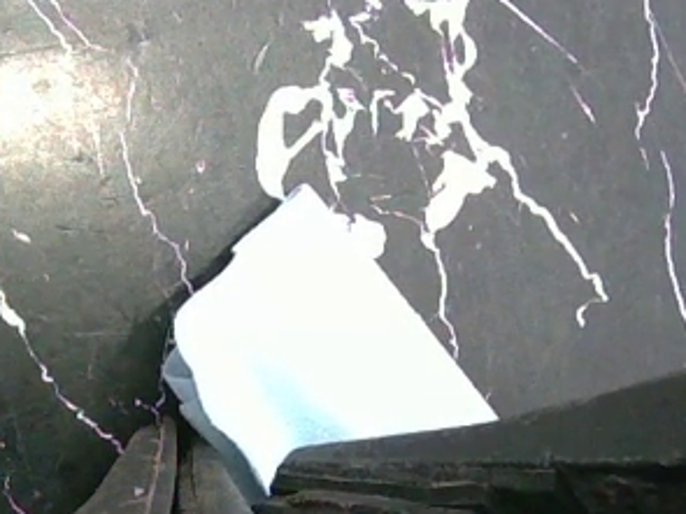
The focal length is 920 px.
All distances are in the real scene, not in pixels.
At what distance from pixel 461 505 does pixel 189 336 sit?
53mm

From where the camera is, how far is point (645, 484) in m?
0.093

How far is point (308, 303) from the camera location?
15.9 centimetres

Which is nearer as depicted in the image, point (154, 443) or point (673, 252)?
point (154, 443)

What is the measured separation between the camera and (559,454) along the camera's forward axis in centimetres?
10.0

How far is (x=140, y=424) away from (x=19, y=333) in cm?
2.5

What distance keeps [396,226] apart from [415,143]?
0.017 m

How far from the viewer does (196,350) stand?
0.477 ft

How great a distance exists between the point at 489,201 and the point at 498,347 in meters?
0.029

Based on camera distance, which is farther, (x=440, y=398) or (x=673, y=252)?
(x=673, y=252)

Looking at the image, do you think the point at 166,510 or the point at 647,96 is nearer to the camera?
the point at 166,510

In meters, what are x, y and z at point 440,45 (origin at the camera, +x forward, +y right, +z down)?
(0.185, 0.018, -0.040)

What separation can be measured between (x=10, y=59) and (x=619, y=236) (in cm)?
13.6

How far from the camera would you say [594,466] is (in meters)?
0.096

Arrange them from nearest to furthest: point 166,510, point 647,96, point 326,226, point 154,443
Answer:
point 166,510 < point 154,443 < point 326,226 < point 647,96

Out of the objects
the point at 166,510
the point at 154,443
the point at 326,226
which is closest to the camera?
the point at 166,510

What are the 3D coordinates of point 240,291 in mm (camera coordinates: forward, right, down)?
(151, -17, 6)

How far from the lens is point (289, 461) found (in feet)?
0.454

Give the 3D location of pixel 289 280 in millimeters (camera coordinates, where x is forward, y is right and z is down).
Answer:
(157, -9, 4)

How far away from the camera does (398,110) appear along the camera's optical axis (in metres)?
0.179

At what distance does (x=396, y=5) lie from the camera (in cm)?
17.9

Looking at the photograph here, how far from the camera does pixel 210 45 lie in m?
0.156

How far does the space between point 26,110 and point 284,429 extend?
67 millimetres
